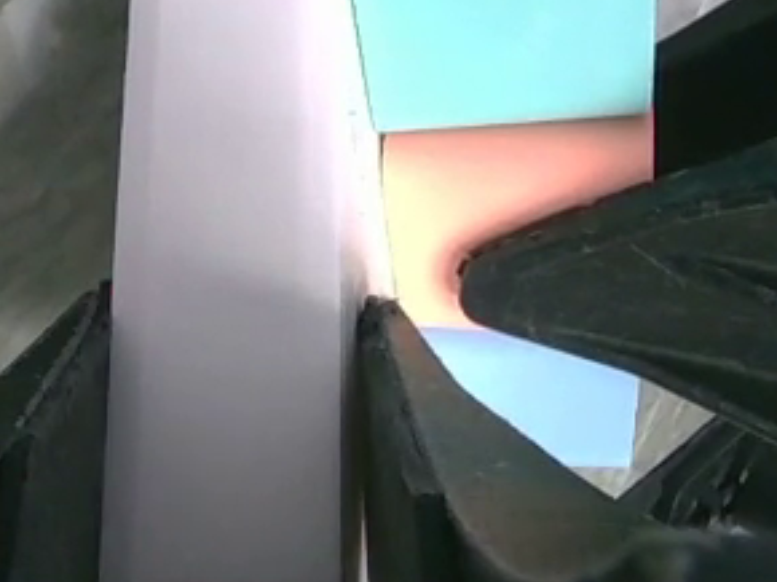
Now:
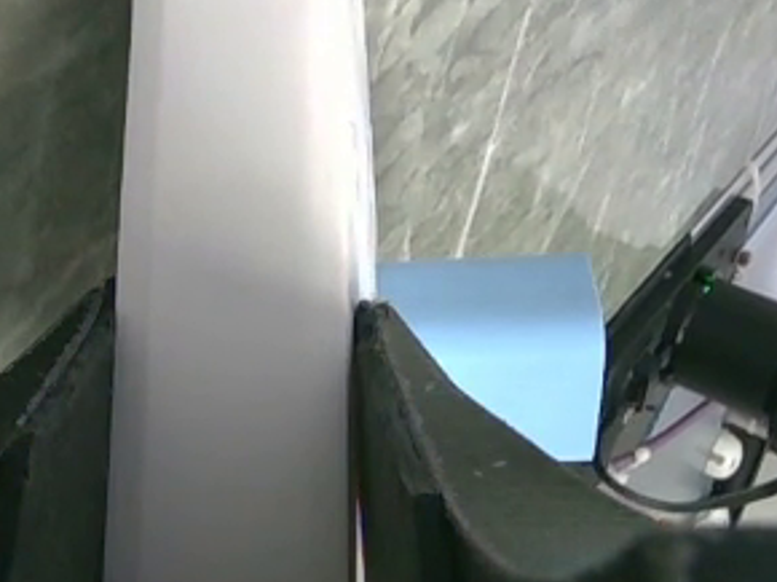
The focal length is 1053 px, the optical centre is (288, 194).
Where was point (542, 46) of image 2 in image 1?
hidden
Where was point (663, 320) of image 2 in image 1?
[724, 462]
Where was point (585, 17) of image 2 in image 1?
hidden
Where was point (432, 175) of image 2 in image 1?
hidden
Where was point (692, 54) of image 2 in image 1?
out of view
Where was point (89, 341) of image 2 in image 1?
on the gripper
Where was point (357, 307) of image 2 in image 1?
on the gripper
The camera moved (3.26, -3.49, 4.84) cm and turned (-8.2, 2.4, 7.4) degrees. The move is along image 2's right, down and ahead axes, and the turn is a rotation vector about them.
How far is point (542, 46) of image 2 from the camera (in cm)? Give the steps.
In image 1: hidden, so can't triangulate
Depth ≈ 32.9 cm
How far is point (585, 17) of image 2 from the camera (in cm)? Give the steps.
In image 1: hidden, so can't triangulate
Depth ≈ 34.8 cm
